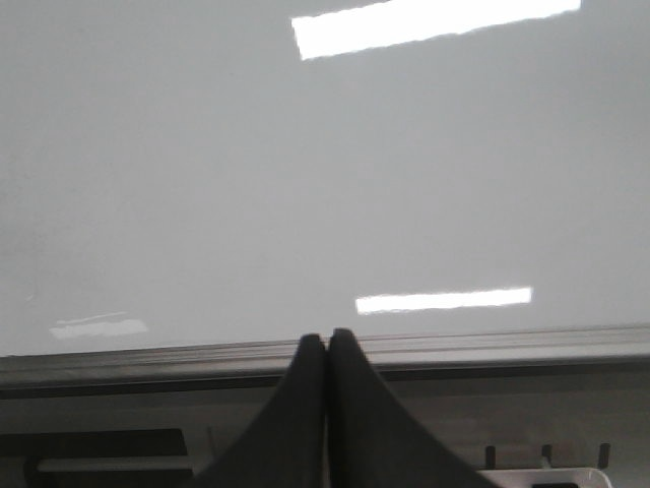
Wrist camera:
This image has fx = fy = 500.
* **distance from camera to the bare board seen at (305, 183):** 33.2 cm.
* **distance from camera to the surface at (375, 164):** 32.7 cm.
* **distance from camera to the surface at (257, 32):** 35.8 cm.
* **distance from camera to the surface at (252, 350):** 31.7 cm.
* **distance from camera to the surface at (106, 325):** 33.7 cm.
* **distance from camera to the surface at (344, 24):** 34.6 cm.
